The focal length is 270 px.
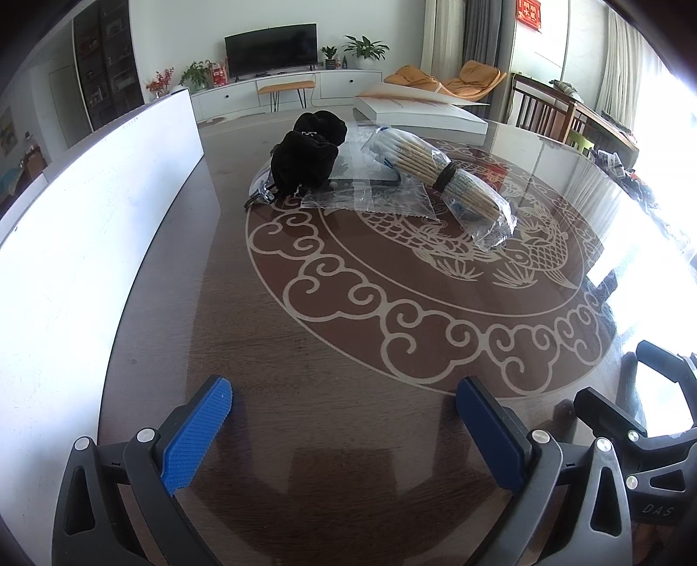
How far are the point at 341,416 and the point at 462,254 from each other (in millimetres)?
129

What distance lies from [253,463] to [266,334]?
6.5 centimetres

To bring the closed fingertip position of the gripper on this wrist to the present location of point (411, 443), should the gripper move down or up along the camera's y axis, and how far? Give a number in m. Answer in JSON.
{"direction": "down", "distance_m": 0.026}

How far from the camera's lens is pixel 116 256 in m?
0.134

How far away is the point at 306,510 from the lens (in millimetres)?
85

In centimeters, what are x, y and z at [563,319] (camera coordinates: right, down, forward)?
(15.0, 1.1, 13.6)

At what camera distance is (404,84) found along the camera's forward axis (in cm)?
144.9

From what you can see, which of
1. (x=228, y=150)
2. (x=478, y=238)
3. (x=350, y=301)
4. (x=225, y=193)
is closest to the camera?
(x=350, y=301)

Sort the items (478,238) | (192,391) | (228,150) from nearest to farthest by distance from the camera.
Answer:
(192,391) < (478,238) < (228,150)

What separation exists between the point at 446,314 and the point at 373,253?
0.060m

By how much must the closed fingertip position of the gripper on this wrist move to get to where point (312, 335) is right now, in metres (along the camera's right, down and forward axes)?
(-0.014, -0.018, 0.003)

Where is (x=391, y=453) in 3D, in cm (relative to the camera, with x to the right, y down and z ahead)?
(2.1, 6.3, 9.9)

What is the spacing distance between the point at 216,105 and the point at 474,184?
2.838 metres

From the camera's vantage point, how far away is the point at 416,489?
8.9cm

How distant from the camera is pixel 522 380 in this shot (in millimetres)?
115

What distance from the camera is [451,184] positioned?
0.179 meters

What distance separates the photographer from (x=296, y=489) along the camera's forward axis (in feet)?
0.296

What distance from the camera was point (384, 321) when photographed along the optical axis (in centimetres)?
13.7

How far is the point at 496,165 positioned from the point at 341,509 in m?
0.375

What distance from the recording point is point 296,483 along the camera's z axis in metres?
0.092

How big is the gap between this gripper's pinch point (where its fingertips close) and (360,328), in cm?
2.5

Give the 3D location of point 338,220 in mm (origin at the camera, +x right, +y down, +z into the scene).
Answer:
(-2, -58, 186)

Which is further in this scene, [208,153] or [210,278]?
[208,153]

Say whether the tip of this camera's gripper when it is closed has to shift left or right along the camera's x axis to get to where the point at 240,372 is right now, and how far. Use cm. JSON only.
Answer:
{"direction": "left", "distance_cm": 4.9}

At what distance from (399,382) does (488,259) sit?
11.2cm

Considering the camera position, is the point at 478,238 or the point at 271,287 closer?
the point at 271,287

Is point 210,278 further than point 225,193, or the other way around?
point 225,193
